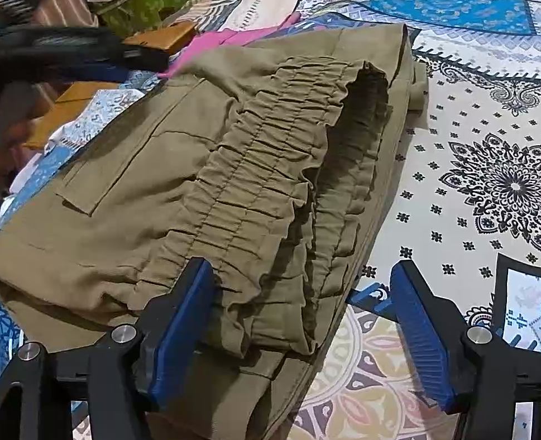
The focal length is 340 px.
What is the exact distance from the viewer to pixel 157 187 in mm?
173

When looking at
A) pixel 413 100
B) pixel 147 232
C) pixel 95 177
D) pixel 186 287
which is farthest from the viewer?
pixel 413 100

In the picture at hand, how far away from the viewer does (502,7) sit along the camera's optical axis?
0.32 meters

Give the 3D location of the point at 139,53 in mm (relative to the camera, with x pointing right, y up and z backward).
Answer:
(-92, 110, -203)

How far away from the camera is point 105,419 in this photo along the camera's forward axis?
2.16 inches

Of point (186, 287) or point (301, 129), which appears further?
point (301, 129)

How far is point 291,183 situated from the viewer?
0.15 metres

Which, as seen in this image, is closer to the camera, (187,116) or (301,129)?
(301,129)

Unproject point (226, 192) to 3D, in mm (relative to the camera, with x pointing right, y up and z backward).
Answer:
(-19, 12, -150)

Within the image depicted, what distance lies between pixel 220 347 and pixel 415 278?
7.0 cm

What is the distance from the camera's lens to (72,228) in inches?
6.53

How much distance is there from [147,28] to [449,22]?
5.033 feet

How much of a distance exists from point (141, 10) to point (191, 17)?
614mm

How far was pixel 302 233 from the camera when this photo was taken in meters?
0.14

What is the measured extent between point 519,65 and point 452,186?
0.20 meters

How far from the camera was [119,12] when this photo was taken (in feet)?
4.58

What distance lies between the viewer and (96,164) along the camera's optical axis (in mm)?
196
